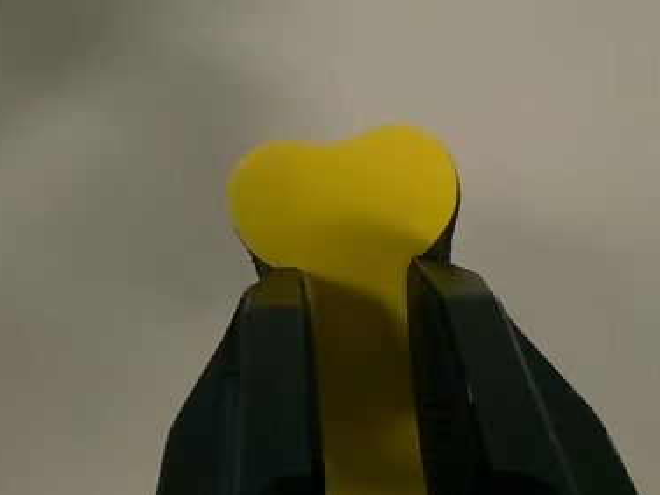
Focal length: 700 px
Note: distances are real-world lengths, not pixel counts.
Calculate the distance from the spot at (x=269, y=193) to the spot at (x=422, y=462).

41mm

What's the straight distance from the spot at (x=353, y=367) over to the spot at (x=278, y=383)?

30mm

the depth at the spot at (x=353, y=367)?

95mm

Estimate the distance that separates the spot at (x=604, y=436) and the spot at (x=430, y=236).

37mm

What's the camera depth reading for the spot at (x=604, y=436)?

68mm

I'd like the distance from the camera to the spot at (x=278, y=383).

67mm

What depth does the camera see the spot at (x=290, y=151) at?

101mm

